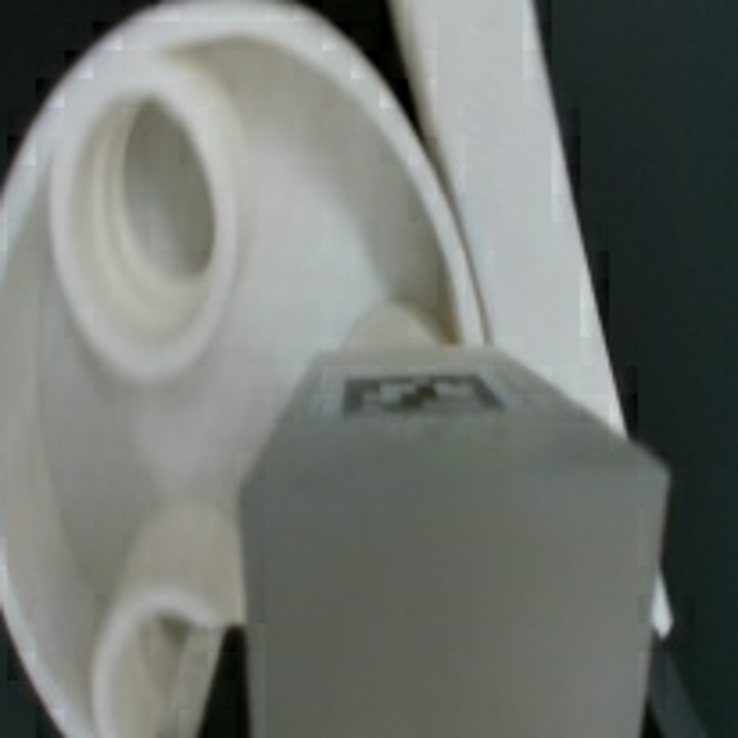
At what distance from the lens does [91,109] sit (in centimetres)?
10.6

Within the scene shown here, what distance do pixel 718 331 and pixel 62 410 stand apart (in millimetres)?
166

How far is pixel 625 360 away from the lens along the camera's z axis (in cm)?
15.0

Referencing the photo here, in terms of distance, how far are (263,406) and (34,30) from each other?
0.068m

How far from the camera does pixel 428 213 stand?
0.112m

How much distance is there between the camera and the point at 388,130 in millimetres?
108

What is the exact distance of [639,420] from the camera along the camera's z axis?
0.154 meters

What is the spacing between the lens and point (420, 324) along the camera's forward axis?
12.8 centimetres

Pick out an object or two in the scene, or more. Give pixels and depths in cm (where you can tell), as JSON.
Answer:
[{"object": "held leg", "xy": [446, 539]}, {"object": "seat disc", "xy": [159, 216], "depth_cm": 12.9}]

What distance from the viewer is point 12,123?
130mm

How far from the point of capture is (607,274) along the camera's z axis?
146 mm

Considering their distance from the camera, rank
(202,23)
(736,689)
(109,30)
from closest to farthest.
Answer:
1. (202,23)
2. (109,30)
3. (736,689)

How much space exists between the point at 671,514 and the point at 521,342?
75 mm

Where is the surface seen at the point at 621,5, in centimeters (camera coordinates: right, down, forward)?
(6.1, -4.9, 13.4)

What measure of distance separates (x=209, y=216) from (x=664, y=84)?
4.41 inches

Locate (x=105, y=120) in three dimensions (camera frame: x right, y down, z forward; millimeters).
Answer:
(-51, -27, 112)

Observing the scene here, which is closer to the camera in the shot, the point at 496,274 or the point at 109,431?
the point at 496,274

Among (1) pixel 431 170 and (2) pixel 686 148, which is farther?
(2) pixel 686 148
